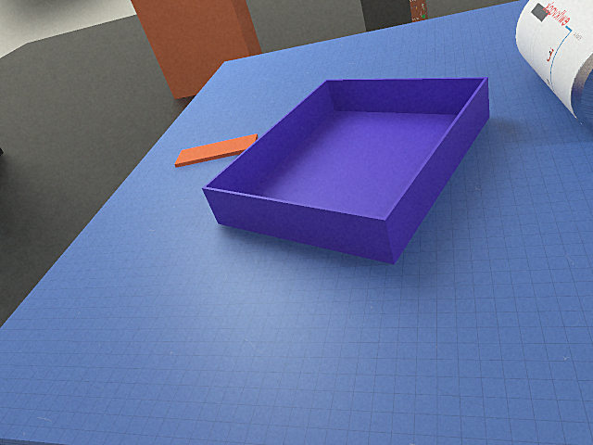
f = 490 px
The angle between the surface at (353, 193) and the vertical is 90 degrees.
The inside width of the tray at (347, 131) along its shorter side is 13.1 cm.
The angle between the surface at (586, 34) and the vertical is 53 degrees.
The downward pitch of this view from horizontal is 35 degrees.
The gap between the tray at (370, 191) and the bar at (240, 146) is 3.8 cm.
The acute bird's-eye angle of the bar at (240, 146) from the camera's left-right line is 4 degrees.
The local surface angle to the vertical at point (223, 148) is 89 degrees.
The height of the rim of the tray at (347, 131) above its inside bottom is 2.9 cm.
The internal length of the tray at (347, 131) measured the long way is 15.8 cm.
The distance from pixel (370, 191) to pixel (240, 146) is 14.7 cm.
